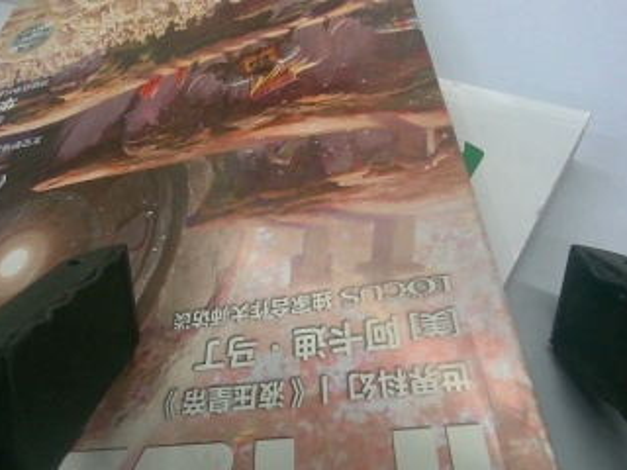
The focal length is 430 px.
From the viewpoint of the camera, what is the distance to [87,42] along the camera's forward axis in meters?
0.17

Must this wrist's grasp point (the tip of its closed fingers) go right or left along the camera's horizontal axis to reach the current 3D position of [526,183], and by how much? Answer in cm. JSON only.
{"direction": "right", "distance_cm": 4.1}

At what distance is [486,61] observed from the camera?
14.5 centimetres

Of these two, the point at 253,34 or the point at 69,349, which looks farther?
the point at 253,34

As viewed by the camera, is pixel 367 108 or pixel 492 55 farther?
pixel 492 55

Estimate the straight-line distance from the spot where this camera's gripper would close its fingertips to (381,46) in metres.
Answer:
0.06

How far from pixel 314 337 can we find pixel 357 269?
0.02m

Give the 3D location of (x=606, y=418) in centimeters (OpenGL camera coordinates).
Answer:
(5.9, -3.7, -8.6)

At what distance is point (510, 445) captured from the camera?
0.07 metres

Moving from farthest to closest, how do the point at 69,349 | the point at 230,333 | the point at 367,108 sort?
the point at 367,108 → the point at 230,333 → the point at 69,349

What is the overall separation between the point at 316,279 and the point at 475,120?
0.06 meters

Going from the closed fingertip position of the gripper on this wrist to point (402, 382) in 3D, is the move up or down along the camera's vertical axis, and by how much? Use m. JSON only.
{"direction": "down", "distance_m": 0.020}

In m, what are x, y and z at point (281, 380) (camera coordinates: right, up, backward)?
(-0.006, -0.028, -0.081)

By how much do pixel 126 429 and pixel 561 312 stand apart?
87 mm

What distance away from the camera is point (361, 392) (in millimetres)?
76

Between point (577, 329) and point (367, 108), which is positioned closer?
point (577, 329)

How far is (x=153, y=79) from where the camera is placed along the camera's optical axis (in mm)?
145

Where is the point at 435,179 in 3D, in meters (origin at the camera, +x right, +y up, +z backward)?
(0.027, 0.013, -0.096)

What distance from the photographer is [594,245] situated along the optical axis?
104 mm

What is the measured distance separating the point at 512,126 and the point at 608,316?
0.06m

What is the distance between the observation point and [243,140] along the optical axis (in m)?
0.12

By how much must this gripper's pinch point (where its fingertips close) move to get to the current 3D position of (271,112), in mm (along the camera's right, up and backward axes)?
(-19, 41, -9)

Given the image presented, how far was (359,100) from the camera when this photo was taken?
115 mm

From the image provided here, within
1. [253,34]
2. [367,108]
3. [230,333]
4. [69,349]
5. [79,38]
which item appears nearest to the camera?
[69,349]

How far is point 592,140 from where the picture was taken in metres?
0.12

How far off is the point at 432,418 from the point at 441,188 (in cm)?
4.8
